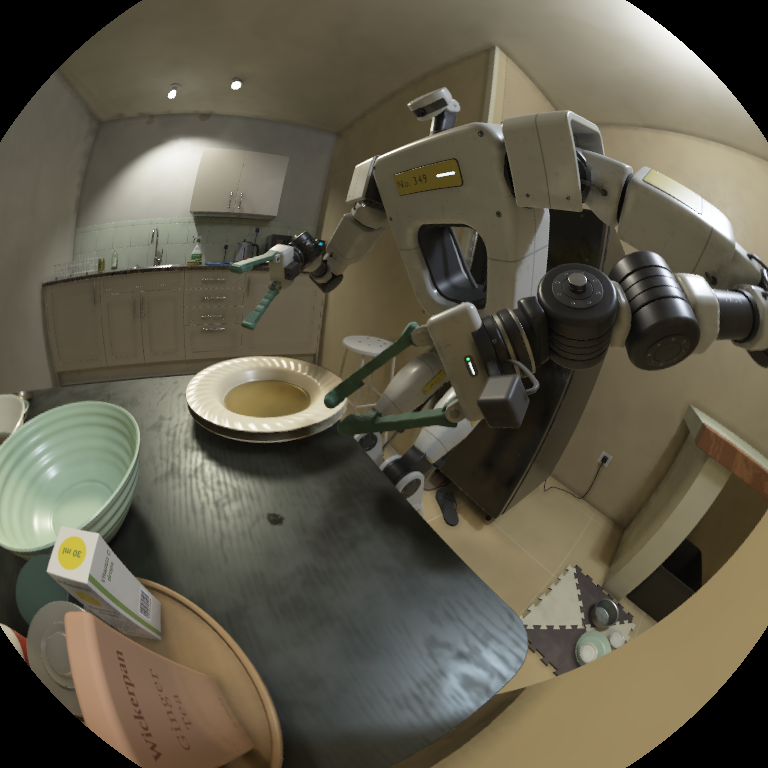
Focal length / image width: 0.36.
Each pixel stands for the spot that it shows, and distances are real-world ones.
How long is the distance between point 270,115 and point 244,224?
1.19 metres

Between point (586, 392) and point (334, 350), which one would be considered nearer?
point (586, 392)

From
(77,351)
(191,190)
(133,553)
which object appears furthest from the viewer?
(191,190)

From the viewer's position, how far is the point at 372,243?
88.2 cm

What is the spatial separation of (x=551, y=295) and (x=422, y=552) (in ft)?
0.82

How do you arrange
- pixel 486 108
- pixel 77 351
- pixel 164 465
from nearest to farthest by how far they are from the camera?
pixel 164 465
pixel 486 108
pixel 77 351

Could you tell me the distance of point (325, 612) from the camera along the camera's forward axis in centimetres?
15.1

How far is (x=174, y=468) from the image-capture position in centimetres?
23.7

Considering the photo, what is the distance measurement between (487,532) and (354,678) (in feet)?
4.02

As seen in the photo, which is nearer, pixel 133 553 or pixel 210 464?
pixel 133 553

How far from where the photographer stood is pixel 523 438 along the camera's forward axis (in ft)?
2.98

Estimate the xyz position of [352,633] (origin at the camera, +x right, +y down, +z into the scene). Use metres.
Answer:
(-0.023, 0.180, 0.139)

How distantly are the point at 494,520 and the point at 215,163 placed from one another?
3.20m

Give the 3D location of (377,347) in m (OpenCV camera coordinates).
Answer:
(-0.032, -0.179, 1.335)

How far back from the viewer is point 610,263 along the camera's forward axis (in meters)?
0.67

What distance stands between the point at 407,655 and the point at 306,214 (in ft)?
10.02

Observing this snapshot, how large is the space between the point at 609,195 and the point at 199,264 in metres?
2.50

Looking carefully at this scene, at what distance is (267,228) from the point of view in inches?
87.15

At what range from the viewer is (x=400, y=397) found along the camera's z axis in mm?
793

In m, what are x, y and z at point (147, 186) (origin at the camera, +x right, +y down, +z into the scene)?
(-2.154, -1.799, 1.337)

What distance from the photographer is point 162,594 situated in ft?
0.33

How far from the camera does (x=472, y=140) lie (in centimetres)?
31.8

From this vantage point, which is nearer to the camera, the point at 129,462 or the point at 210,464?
the point at 129,462
